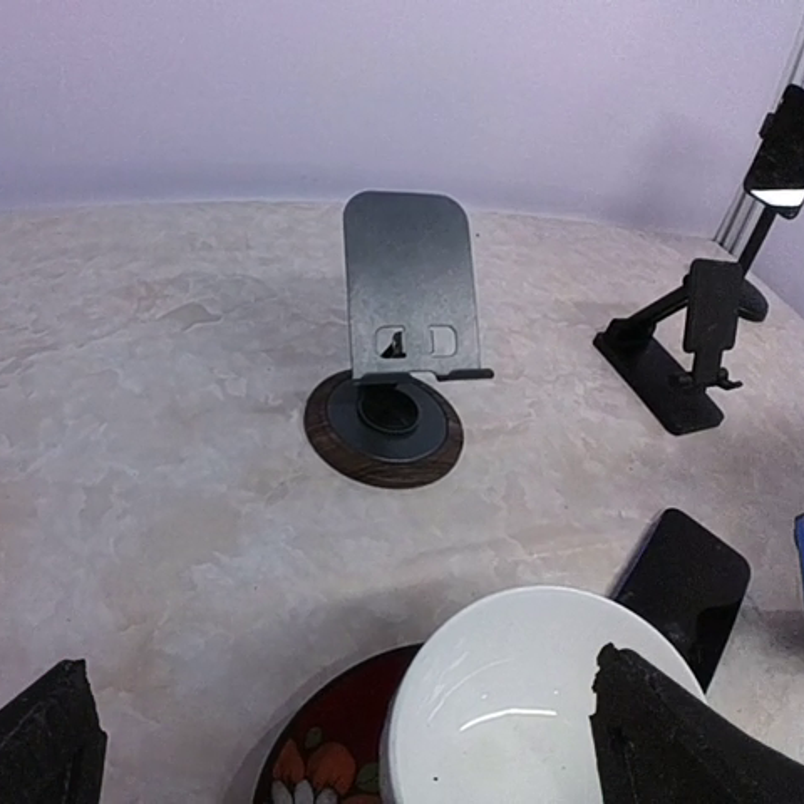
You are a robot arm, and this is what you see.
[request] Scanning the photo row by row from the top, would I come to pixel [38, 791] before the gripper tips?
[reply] No.
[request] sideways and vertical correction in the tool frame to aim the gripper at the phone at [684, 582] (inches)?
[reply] In the end effector's frame, pointing the fingers straight at the phone at [684, 582] calls for a shift of 7.5 inches right and 4.9 inches down.
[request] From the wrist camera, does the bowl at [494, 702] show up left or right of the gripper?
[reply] Compared with the jaws, the bowl at [494, 702] is off to the right.
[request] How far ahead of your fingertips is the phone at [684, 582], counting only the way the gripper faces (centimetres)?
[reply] The approach-axis offset between the TCP and the phone at [684, 582] is 14.3 centimetres.
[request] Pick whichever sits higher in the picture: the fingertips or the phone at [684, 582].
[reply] The phone at [684, 582] is higher in the picture.
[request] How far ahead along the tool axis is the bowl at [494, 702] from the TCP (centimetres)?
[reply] Only counting the approach direction, the bowl at [494, 702] is forward of the fingertip plane by 6.0 centimetres.
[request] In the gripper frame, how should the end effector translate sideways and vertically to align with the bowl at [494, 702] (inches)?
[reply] To line the gripper up with the bowl at [494, 702] in its own frame, it should move 2.2 inches right and 3.7 inches down.
